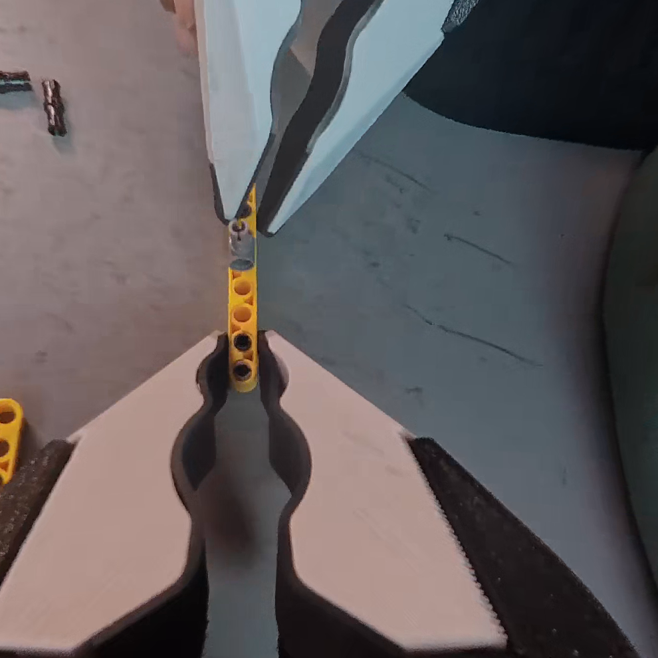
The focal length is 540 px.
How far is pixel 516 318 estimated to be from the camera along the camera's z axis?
0.695 feet

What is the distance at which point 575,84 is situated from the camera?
0.244m

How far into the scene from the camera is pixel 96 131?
6.37 inches

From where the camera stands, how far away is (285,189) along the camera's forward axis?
0.147m

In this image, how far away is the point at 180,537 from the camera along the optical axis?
0.235 ft

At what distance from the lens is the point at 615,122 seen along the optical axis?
26.1 cm

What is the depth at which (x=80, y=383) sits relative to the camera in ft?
0.436

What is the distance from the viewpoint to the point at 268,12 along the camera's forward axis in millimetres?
126
